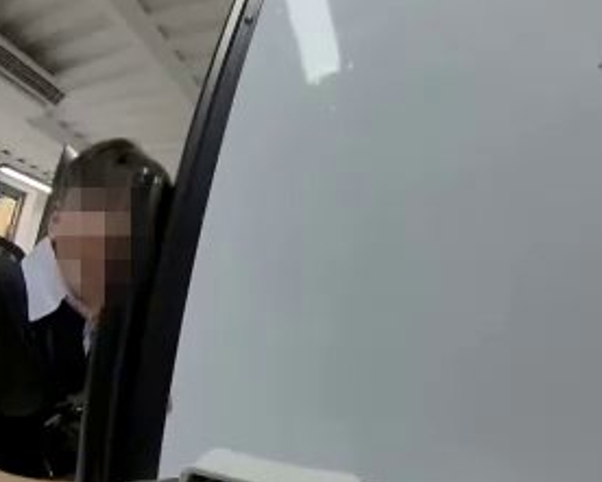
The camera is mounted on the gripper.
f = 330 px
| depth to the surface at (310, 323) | 13 centimetres. |
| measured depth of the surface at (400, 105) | 15 centimetres. |
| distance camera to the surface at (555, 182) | 12 centimetres. |
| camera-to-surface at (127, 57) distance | 265 centimetres. |
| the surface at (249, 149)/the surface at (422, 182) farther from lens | The surface at (249, 149). |
